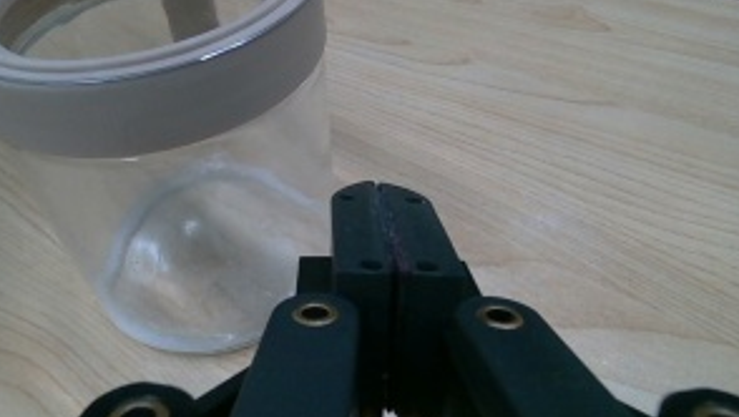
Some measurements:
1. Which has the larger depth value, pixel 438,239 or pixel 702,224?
pixel 702,224
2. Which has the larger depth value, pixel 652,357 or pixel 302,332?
pixel 652,357
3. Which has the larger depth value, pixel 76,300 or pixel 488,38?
pixel 488,38
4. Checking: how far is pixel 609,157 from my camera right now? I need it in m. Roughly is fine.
0.21
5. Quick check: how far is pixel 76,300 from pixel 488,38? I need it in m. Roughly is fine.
0.22
